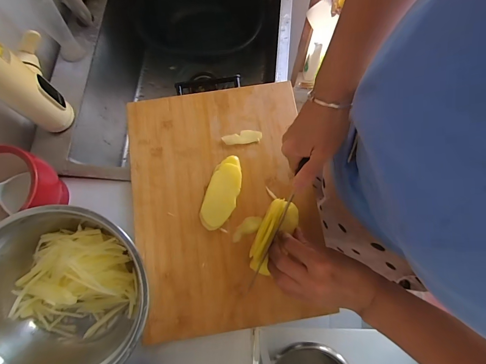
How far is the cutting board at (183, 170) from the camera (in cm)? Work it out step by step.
Edge pixels: (204, 92), (244, 329)
Physical size ~ 38.6 cm
Size in the image = sqrt((244 - 204)**2 + (329 - 92)**2) = 240 px
Focal length ~ 280 px
Distance from the camera = focal length * physical size / size in the image = 280 * 38.6 / 240 = 45.0 cm
